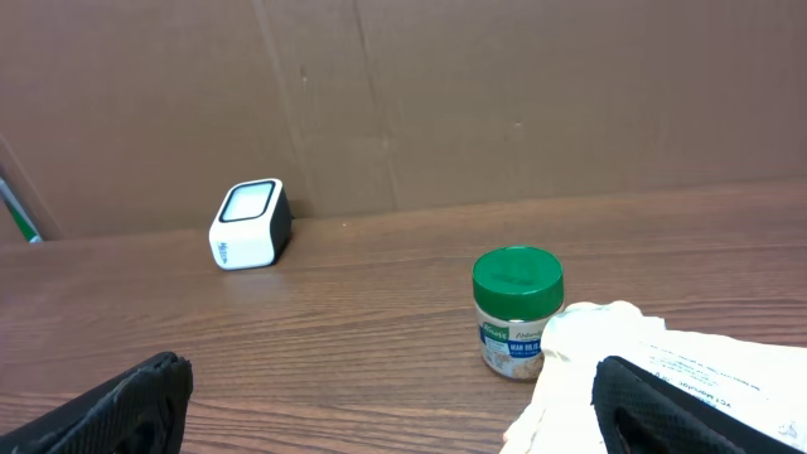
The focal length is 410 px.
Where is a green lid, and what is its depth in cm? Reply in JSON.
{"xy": [517, 271], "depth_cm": 30.3}
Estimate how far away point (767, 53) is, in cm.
47.6
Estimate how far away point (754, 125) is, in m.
0.51
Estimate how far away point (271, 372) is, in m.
0.37
